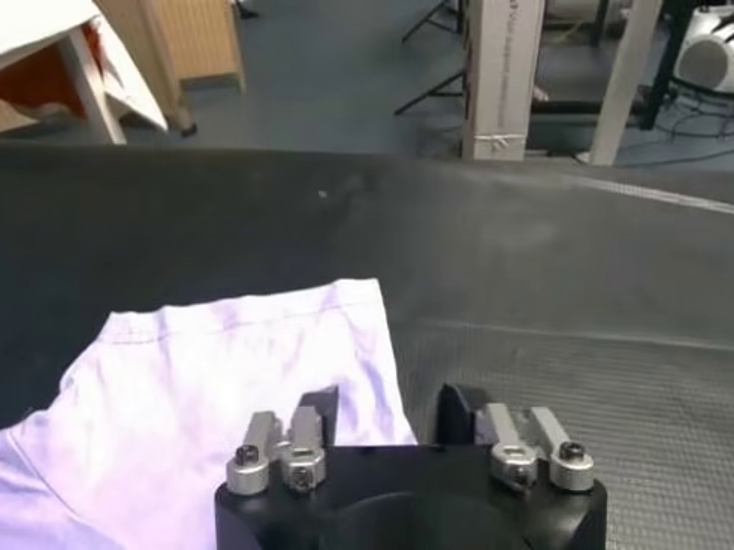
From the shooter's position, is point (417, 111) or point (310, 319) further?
point (417, 111)

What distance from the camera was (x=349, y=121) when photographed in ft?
7.23

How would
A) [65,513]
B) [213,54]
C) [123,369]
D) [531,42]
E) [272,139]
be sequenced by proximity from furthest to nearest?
1. [213,54]
2. [272,139]
3. [531,42]
4. [123,369]
5. [65,513]

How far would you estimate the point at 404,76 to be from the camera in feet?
8.30

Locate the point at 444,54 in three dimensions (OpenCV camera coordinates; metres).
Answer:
(0.428, -1.215, 2.725)

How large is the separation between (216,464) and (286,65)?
2865 mm

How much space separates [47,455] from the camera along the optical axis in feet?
0.71

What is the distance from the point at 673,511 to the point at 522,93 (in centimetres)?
97.2

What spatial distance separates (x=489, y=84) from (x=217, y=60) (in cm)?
186.0

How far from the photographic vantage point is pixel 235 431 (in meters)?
0.22

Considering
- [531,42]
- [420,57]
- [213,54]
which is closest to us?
[531,42]

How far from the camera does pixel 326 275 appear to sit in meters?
0.29

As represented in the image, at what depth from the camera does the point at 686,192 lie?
0.33 m

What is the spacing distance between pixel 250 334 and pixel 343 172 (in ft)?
0.53

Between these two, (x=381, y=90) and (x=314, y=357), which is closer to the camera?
(x=314, y=357)

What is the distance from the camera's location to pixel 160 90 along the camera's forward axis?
2.05 m

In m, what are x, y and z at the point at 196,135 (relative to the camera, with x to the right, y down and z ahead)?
(-0.759, -0.621, 2.196)

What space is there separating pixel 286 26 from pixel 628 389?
356.3 centimetres

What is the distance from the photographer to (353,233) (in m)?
0.32

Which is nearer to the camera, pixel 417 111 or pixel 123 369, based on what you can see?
pixel 123 369

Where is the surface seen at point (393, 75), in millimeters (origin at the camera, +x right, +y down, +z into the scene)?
(139, -1030, 2556)

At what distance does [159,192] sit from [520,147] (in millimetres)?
911

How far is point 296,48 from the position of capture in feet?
9.69
